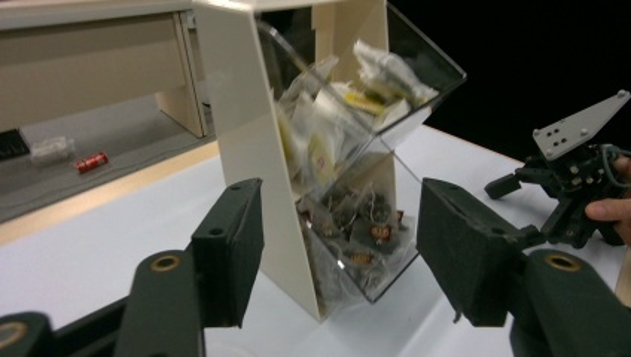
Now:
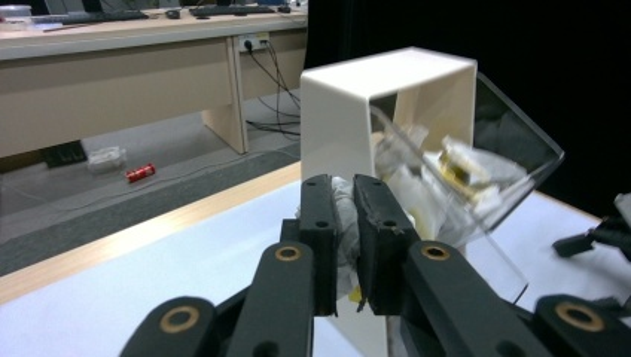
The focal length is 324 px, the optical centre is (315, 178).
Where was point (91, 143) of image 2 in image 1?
[33, 134]
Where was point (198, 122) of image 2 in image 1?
[153, 108]
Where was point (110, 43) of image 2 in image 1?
[38, 20]
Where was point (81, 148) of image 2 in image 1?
[21, 140]
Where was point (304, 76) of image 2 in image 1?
[198, 1]
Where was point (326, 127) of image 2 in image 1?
[226, 54]
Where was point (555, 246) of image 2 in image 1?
[487, 188]
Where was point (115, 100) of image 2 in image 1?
[52, 84]
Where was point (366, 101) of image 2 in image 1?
[251, 13]
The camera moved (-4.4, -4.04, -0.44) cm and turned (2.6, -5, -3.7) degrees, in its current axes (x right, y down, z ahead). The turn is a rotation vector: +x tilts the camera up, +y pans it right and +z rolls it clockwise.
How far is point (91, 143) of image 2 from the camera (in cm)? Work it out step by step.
In image 1: (33, 134)
Lens distortion: small
Without the rotation = (33, 134) rotated by (-2.6, 5, 3.7) degrees = (83, 135)
Parallax in x = 83 - 91 = -8 px, too small to triangulate
Estimated depth ≈ 197.3 cm
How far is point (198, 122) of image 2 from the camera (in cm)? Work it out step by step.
In image 1: (153, 108)
Lens distortion: small
Without the rotation = (153, 108) rotated by (-2.6, 5, 3.7) degrees = (192, 117)
Parallax in x = 192 - 198 = -6 px, too small to triangulate
Estimated depth ≈ 225.4 cm
